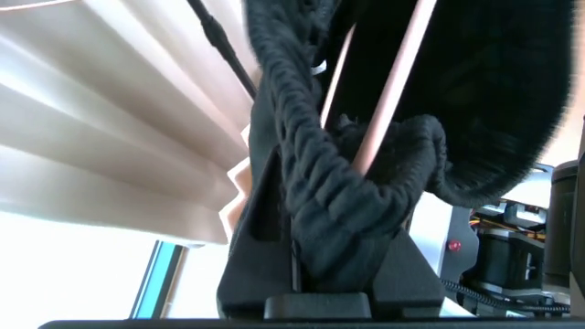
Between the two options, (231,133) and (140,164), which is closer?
(140,164)

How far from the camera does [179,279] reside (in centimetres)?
126.3

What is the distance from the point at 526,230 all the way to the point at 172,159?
3.319 ft

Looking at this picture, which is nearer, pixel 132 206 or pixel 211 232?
pixel 132 206

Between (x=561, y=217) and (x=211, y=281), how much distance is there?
1.141 meters

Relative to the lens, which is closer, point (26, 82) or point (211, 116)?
point (26, 82)

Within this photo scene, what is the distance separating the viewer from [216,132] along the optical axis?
3.129ft

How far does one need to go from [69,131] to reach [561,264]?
2.561 ft

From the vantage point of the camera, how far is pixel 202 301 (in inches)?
47.33

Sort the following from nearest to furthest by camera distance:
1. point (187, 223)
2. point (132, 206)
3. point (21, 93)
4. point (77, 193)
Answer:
point (21, 93), point (77, 193), point (132, 206), point (187, 223)

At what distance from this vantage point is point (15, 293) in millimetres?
746

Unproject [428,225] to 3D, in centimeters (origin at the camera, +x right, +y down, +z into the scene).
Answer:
(39.5, 16.8, 84.3)

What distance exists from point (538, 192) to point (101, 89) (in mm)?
1084

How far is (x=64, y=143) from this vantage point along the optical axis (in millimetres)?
557

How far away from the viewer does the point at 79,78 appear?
1.747 ft

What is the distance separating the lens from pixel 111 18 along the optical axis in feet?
1.801

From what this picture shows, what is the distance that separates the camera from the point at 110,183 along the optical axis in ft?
2.290

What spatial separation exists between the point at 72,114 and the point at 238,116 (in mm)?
562

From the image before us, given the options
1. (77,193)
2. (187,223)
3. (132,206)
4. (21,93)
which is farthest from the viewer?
(187,223)

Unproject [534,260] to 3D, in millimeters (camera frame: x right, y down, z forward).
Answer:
(643, 246, 775)

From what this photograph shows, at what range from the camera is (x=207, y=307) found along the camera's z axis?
117.8 centimetres

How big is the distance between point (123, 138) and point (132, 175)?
0.414 ft

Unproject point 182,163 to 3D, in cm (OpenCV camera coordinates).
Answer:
(-31.2, -0.9, 87.6)
